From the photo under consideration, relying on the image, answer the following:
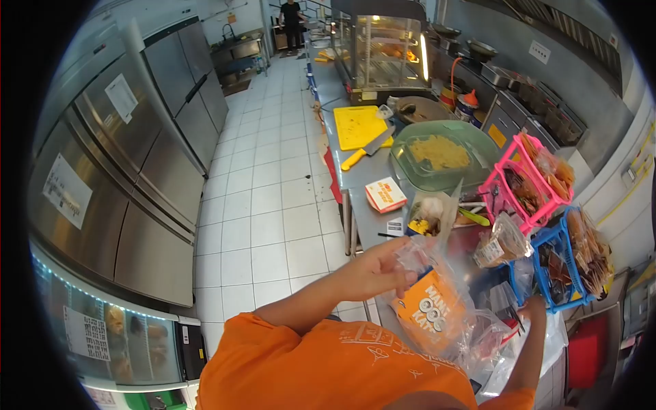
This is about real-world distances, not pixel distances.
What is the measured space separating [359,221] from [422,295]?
1.078 ft

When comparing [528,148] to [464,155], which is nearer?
[528,148]

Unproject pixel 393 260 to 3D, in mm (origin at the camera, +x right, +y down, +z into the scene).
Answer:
(55, 71, 251)

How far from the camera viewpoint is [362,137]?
916mm

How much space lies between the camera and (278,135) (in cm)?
230.4

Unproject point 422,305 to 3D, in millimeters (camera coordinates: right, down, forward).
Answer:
(208, 285, 512)

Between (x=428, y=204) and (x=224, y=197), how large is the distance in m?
1.929

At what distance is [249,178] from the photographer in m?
1.962

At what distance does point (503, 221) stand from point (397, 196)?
369 millimetres

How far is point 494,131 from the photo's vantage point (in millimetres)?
1642

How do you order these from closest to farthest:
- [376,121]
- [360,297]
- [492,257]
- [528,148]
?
[360,297], [528,148], [492,257], [376,121]

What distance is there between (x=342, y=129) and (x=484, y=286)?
0.937 metres

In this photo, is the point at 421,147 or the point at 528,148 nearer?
the point at 528,148

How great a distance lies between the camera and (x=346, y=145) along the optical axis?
904mm

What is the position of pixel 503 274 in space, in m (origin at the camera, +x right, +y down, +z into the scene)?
(0.572, 0.262, 0.586)

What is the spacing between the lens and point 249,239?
5.280ft

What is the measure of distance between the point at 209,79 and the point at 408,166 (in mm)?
2577

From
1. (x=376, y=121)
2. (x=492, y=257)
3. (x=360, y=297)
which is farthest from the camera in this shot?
(x=376, y=121)

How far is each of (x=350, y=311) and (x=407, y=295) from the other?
2.989 ft

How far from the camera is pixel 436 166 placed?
811 mm

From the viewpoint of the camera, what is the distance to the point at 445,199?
690 mm

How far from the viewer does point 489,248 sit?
55.5cm

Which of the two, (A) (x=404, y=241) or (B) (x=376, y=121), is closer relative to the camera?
(A) (x=404, y=241)
